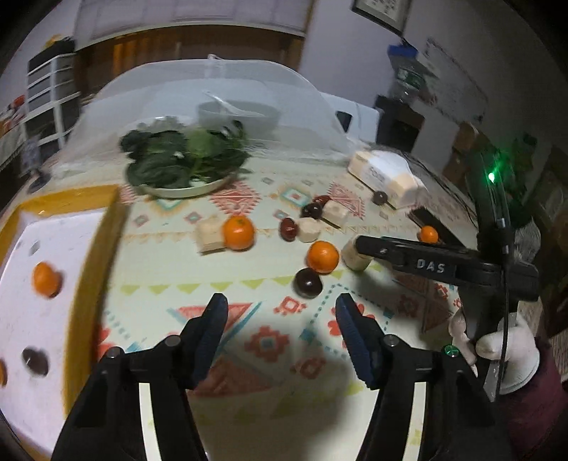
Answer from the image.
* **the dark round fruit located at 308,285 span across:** 2.9 cm
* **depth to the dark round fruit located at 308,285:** 19.5 cm
